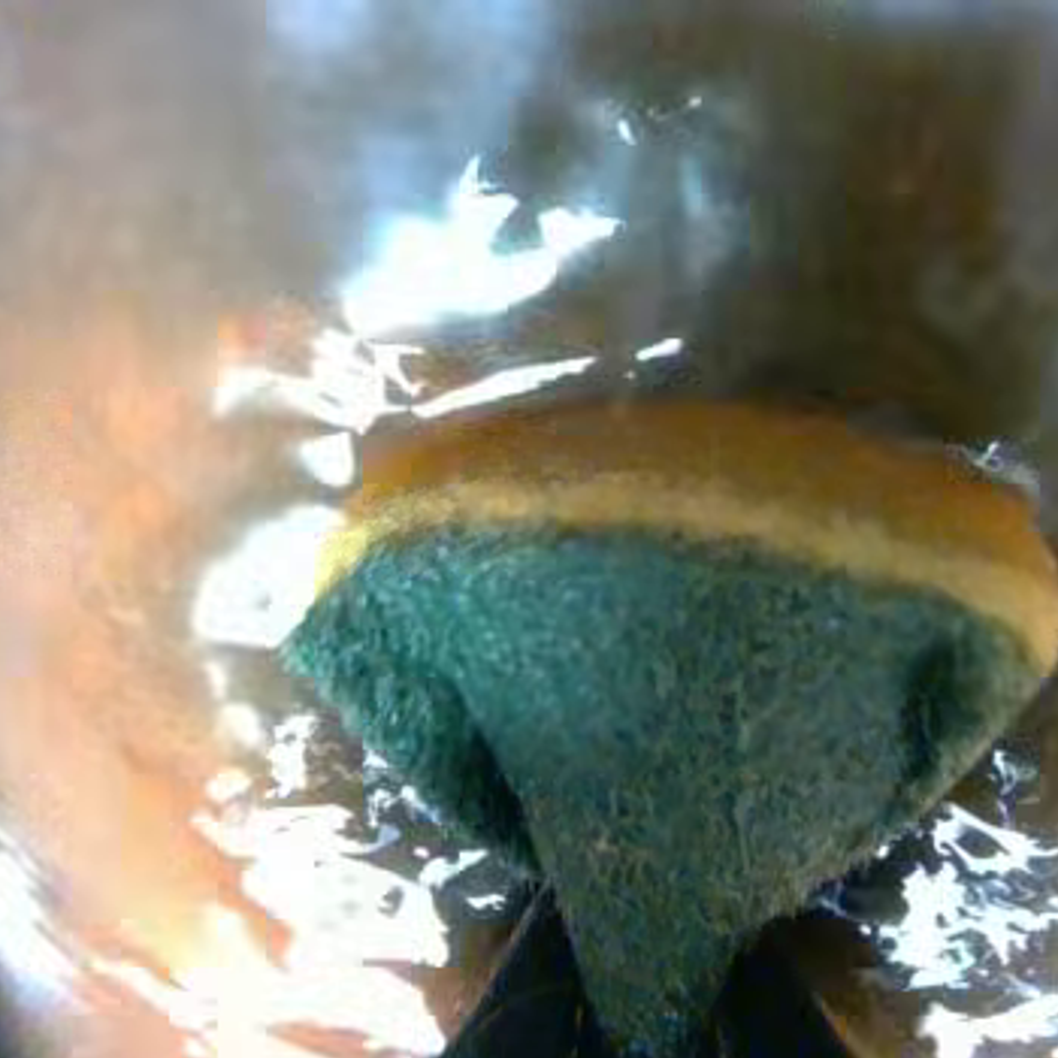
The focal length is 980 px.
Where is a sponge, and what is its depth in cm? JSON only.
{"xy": [684, 624], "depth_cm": 7.2}
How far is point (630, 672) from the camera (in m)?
0.073
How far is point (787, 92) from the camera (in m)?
0.073
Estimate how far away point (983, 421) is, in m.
0.080
